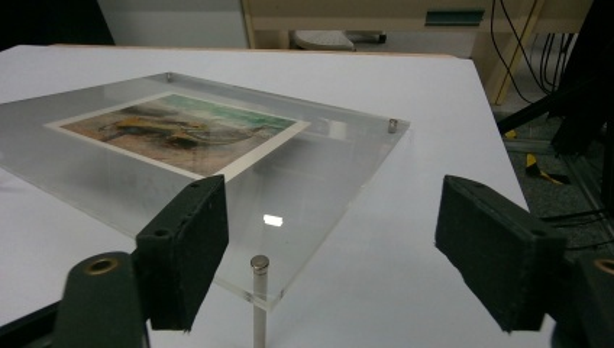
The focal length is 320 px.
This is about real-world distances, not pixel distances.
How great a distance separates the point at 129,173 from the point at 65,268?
0.083 metres

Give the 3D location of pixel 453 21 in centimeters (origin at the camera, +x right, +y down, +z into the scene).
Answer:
(59.7, -61.7, 126.5)

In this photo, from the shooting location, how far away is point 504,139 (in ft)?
4.140

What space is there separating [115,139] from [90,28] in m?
1.417

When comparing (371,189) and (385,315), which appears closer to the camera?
(385,315)

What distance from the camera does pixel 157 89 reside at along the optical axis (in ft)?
1.182

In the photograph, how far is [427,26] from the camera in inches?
51.32

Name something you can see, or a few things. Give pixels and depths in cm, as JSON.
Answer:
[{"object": "leg", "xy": [258, 300], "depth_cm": 11.8}]

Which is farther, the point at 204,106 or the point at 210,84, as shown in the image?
the point at 210,84

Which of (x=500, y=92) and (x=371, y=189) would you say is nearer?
(x=371, y=189)

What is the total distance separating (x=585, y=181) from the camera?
108.9 cm

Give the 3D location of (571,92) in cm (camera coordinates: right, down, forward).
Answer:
(87.3, -26.9, 103.0)

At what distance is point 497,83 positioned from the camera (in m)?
1.410

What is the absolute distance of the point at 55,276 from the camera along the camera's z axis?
20.8 cm

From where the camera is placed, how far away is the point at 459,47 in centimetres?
187.8

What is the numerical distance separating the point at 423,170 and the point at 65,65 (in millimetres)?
562

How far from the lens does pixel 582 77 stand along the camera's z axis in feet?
3.323

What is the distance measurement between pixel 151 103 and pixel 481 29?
138.2 centimetres
